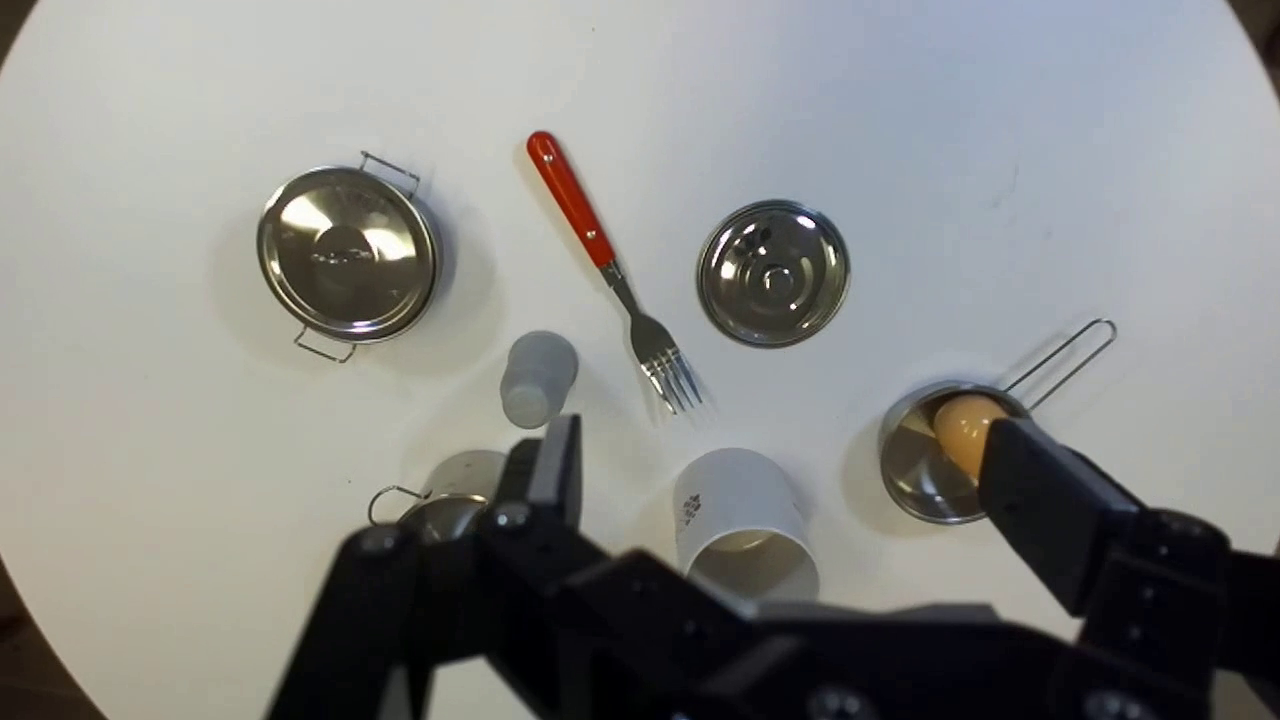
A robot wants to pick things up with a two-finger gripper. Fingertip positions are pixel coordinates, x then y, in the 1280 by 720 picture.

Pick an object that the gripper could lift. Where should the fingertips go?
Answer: [[663, 544], [798, 489]]

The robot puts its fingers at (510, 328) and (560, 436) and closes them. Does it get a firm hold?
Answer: Yes

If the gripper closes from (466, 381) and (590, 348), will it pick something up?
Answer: Yes

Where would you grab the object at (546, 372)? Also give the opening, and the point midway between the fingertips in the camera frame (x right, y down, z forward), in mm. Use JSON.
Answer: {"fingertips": [[489, 361], [581, 401]], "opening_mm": 57, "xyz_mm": [-60, 11, 418]}

